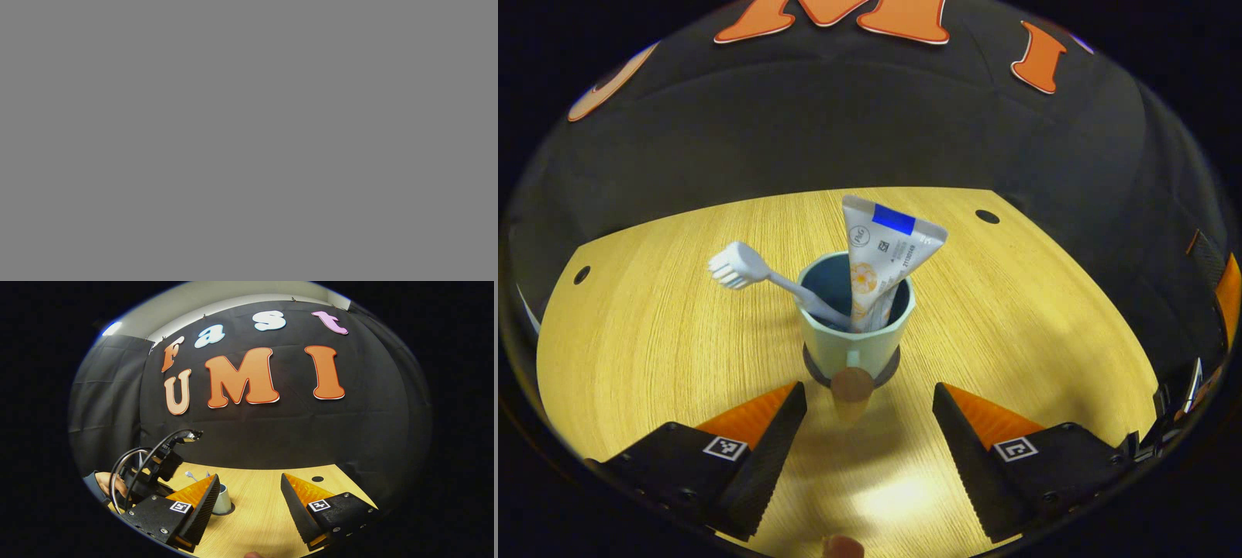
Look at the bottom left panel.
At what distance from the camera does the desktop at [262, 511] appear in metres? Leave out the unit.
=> 0.278
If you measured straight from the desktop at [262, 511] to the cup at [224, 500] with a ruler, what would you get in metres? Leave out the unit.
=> 0.121
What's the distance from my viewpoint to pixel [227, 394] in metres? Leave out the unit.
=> 0.564
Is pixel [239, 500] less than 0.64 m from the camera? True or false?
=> True.
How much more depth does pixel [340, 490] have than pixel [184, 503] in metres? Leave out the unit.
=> 0.213
